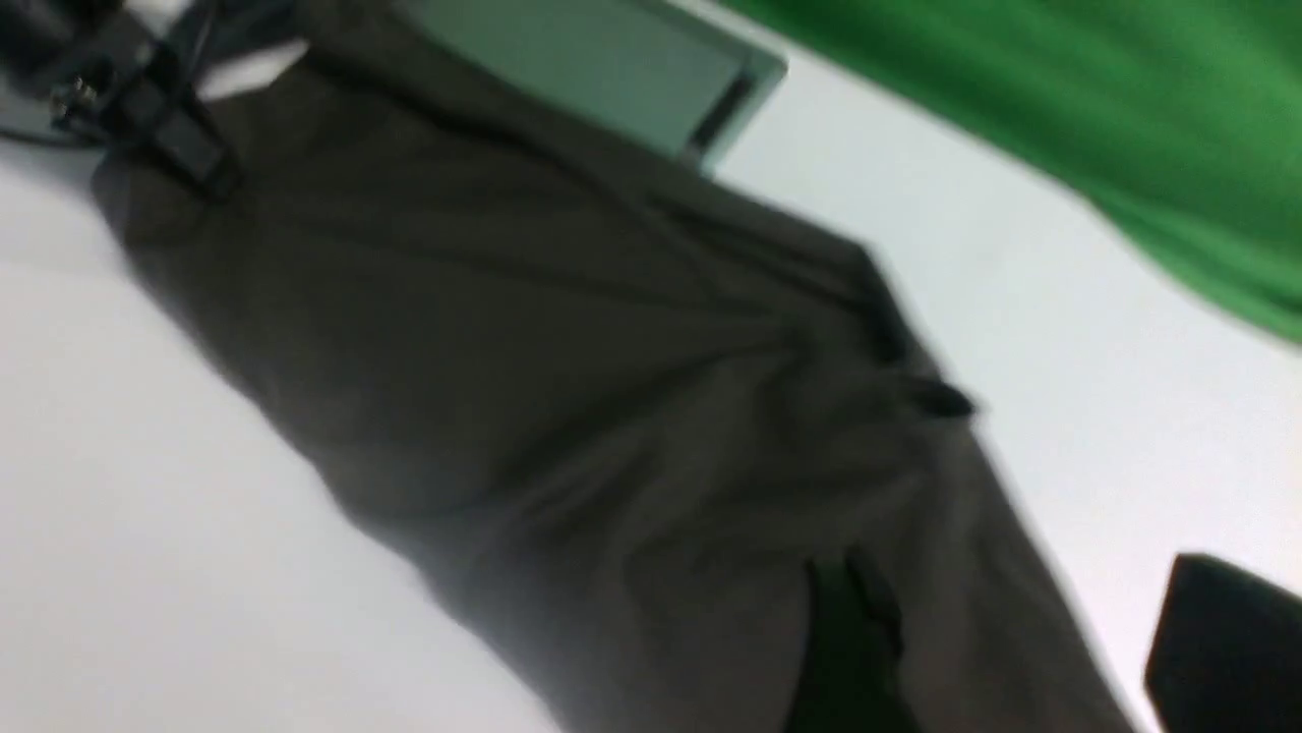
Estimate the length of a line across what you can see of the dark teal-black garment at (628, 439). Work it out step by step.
Actual size ≈ 25.5 cm
Edges: (442, 605), (851, 242)
Apparent size = √((851 − 442)² + (605 − 242)²) = 547 px
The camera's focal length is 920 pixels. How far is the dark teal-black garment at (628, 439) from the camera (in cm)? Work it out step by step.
Depth = focal length × actual size / apparent size = 920 × 25.5 / 547 = 42.9 cm
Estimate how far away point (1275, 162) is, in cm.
39.6
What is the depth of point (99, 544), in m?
0.421
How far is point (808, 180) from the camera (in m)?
0.484
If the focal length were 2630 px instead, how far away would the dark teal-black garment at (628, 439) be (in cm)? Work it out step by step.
Depth = focal length × actual size / apparent size = 2630 × 25.5 / 547 = 122.6 cm
